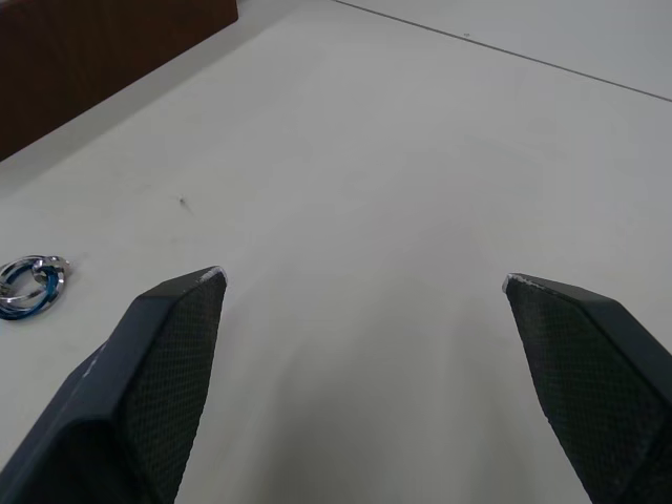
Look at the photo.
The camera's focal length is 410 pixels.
**I need the actual distance from pixel (x=256, y=441) to pixel (x=529, y=354), not the on-screen one. I need it in millimeters.**
71 millimetres

**Along the viewing direction, how far away is the pendant seen at (x=30, y=286) (millimeters)?**
141 millimetres

**Checking: how far is pixel (x=395, y=349) from the pendant seen at (x=30, y=286) (millimeters)?**
126 millimetres

**I want to know how far pixel (x=100, y=67) is from the camera. I need it in millimeters.**
191 millimetres

**Please determine how far apart pixel (x=210, y=25) and pixel (x=381, y=355) are. I need it in millimeters.**
213 millimetres

**distance pixel (x=134, y=88) and pixel (x=100, y=67)
I need it in millimeters.**
19 millimetres

**Compute the depth of pixel (x=210, y=25) in camera coordinates. I need it in millimeters.**
233 millimetres

**farther from camera: pixel (x=395, y=349) than pixel (x=529, y=354)? (yes/no)**
yes

